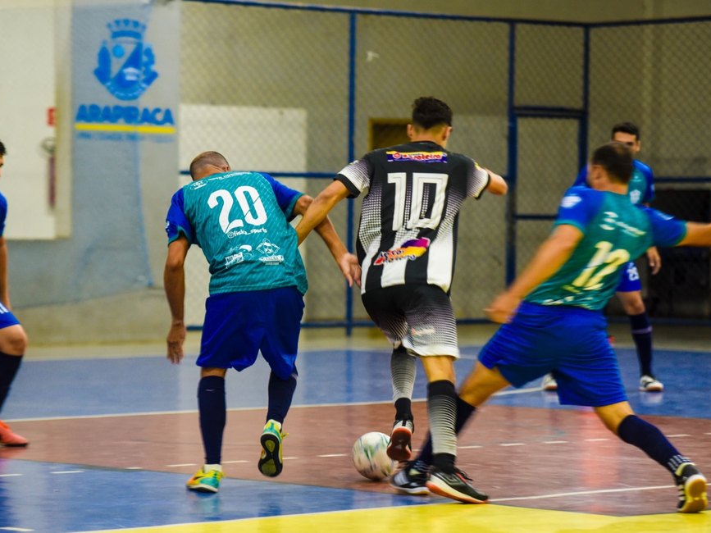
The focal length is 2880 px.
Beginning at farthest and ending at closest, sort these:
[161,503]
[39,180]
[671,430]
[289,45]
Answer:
[289,45], [39,180], [671,430], [161,503]

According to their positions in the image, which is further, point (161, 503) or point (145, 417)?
point (145, 417)

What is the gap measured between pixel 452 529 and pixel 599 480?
2794 mm

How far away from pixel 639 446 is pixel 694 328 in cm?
2636

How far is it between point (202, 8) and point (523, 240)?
647cm

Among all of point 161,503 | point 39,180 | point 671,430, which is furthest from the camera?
point 39,180

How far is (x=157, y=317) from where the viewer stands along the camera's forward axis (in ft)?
110

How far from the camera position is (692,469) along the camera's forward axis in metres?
12.7

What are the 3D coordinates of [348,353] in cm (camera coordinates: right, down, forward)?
(-7, 93, 3059)

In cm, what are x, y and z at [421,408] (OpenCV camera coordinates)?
(47, 103, 2079)

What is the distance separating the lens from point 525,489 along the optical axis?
45.9 ft

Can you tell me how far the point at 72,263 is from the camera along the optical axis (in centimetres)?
3244

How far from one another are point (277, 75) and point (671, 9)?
259 inches

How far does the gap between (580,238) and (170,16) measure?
820 inches

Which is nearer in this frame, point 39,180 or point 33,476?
point 33,476

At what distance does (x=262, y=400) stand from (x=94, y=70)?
11.0m

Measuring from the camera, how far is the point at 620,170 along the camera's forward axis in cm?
1322

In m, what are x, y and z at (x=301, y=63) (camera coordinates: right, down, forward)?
(-0.72, -2.71, 38.53)

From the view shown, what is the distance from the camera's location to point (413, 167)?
545 inches

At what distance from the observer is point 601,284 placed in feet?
43.4

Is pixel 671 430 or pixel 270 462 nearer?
pixel 270 462

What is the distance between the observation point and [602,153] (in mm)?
13302

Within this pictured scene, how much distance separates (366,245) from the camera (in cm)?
1411
